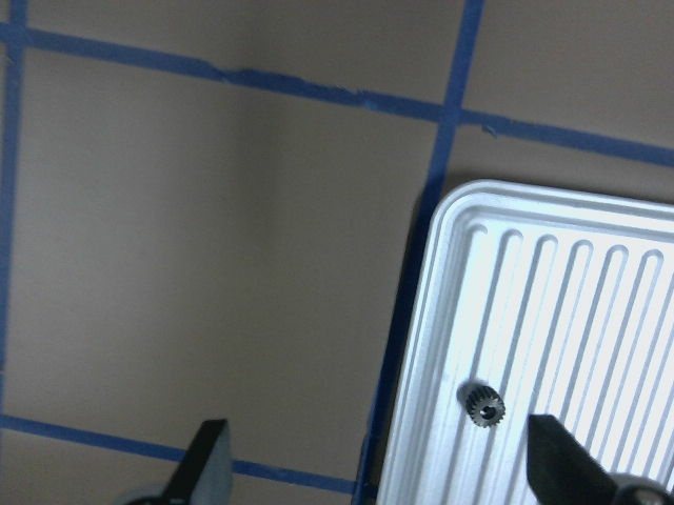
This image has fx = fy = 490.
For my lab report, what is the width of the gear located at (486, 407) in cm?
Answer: Roughly 2 centimetres.
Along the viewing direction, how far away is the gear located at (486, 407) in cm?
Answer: Around 29 centimetres.
